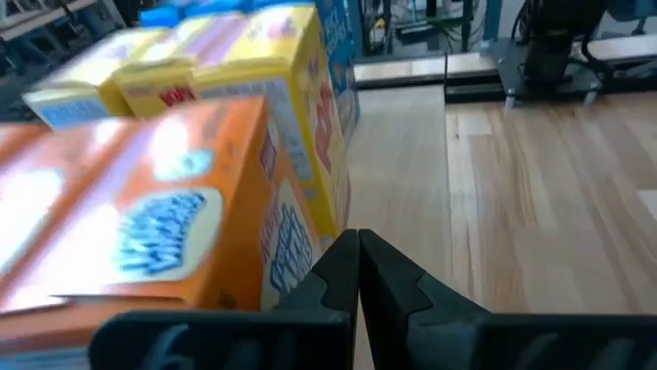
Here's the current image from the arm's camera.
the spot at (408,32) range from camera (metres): 2.623
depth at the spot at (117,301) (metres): 0.052
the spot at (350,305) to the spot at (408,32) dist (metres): 2.918
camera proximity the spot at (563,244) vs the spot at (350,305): spot at (350,305)
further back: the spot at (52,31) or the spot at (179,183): spot at (52,31)
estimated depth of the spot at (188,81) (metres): 0.133
